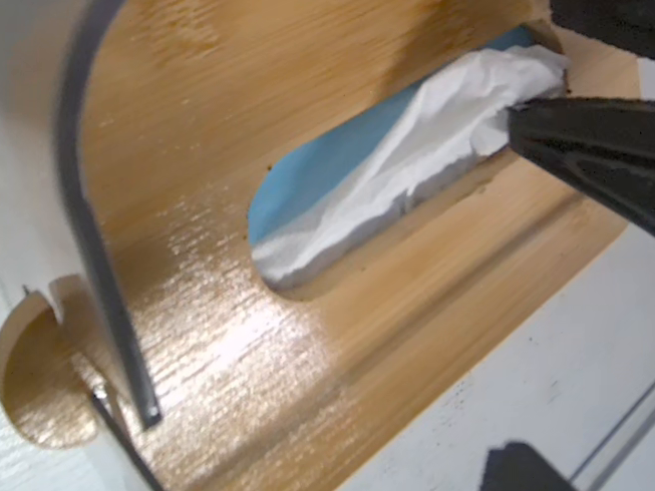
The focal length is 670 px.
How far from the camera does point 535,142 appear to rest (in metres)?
0.15

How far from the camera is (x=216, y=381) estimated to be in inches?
4.59

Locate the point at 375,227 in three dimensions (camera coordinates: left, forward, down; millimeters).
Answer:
(-8, 135, -4)

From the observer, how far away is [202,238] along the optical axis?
4.25 inches

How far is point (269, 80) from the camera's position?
11.0 cm

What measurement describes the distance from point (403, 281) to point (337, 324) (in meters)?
0.02

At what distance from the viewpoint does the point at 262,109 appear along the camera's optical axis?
0.11 meters

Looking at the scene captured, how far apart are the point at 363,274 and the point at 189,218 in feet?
0.13

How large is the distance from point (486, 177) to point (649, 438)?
0.998 feet

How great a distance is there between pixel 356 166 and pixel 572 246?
2.91 inches

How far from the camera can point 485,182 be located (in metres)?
0.15

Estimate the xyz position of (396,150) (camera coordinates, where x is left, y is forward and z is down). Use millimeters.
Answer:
(-13, 132, -18)

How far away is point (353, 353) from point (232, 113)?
0.171 feet

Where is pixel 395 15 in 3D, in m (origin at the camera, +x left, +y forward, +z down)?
(-0.012, 0.124, -0.040)

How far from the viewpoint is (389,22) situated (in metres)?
0.12

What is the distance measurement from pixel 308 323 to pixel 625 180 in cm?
7.0

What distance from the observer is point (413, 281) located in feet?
0.47

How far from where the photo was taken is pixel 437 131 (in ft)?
0.45
